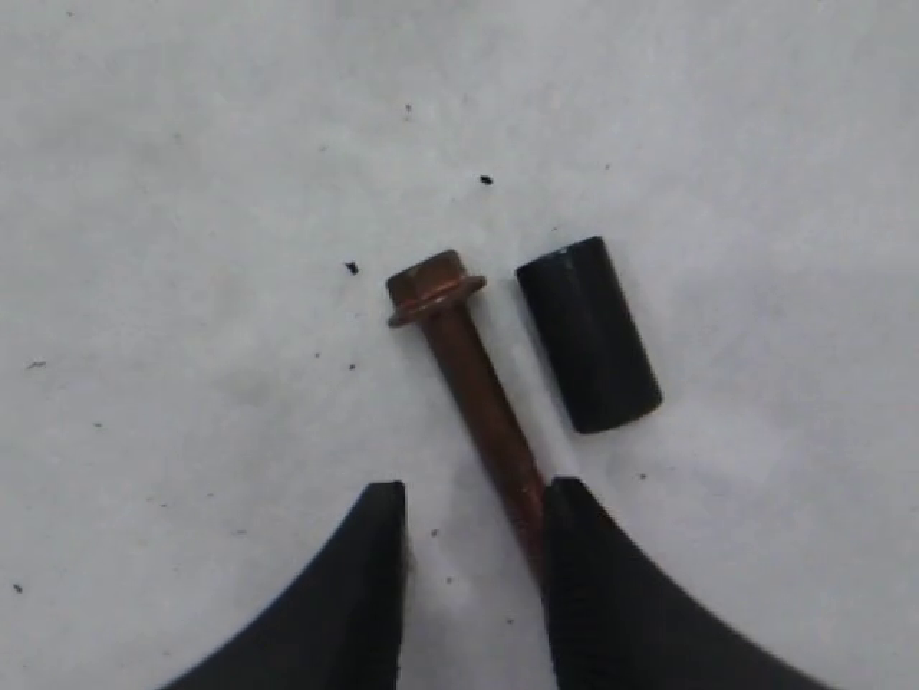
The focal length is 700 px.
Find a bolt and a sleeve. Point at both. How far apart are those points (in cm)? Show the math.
Bolt: at (460, 358), depth ≈ 13.0 cm
Sleeve: at (590, 332), depth ≈ 12.8 cm
Difference across the image ≈ 2.4 cm
Depth difference = 13.0 - 12.8 = 0.2 cm
Total distance = √(difference across the image² + depth difference²) = √(2.4² + 0.2²) = 2.4 cm
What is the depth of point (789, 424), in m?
0.144
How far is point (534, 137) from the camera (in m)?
0.143
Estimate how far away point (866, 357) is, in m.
0.143
